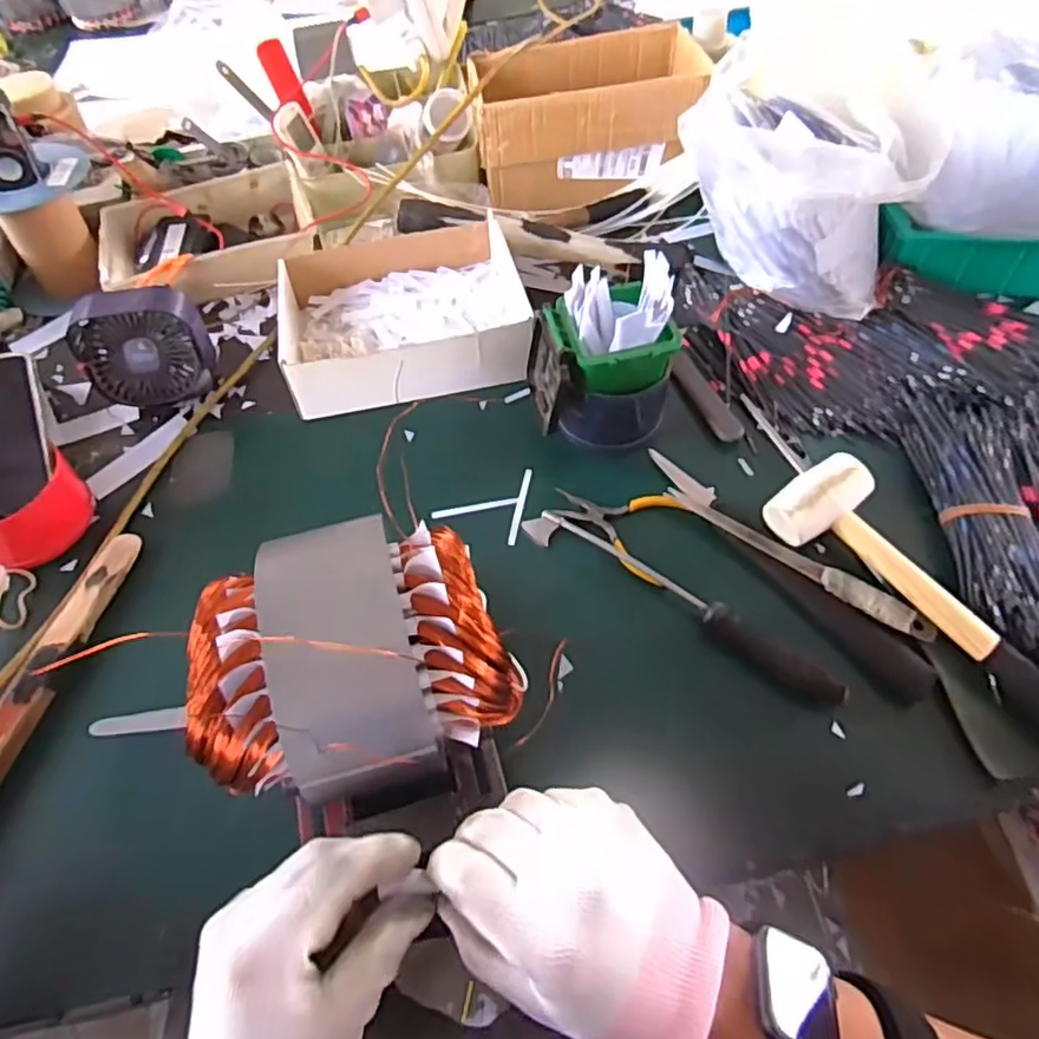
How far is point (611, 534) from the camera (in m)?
0.58
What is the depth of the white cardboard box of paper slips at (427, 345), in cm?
72.1
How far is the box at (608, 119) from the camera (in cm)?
86.0
